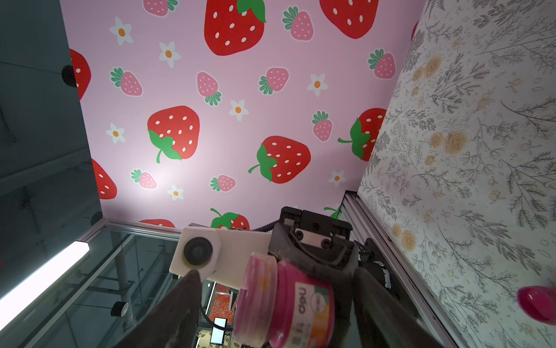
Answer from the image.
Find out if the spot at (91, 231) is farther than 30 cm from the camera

Yes.

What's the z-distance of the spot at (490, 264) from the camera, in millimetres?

268 mm.

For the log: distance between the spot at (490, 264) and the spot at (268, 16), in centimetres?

65.5 cm.

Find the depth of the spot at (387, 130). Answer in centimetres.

54.2 cm.

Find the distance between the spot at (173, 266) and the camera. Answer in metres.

0.134 m.

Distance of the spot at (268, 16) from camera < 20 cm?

No.

